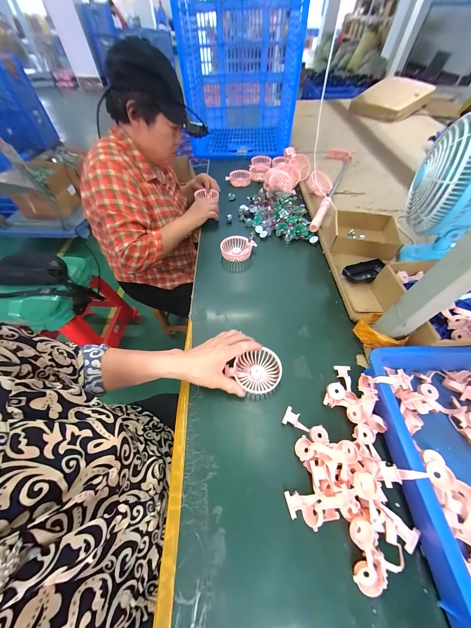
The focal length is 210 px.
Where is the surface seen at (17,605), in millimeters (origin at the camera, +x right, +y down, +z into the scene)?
(-158, 211, 153)

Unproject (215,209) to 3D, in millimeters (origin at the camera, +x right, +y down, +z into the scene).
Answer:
(-63, -334, 677)

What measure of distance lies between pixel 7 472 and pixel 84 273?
94.8 cm

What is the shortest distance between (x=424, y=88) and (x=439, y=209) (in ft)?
4.72

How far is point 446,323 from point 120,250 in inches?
31.03

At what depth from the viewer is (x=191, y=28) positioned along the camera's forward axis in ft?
2.59

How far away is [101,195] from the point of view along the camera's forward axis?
0.57m

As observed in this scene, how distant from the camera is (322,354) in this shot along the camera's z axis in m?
0.45

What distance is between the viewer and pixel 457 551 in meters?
0.25

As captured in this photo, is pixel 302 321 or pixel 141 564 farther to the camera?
pixel 302 321

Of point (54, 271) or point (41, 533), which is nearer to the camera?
point (41, 533)

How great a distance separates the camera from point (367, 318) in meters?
0.45

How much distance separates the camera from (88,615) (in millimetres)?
187

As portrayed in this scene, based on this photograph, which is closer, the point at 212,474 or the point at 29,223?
the point at 212,474

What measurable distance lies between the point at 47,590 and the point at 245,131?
64.32 inches

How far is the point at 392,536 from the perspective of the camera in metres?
0.27

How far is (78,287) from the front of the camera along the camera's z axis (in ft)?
2.77

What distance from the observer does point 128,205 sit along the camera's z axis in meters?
0.60

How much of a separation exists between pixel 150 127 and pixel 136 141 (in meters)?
0.07

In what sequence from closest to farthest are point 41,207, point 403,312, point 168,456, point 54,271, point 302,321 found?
point 403,312
point 168,456
point 302,321
point 54,271
point 41,207

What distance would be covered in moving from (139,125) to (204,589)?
95.4 cm

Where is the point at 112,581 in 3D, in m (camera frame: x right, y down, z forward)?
(-0.125, 0.272, 0.214)

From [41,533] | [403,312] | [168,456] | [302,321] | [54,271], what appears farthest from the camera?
[54,271]
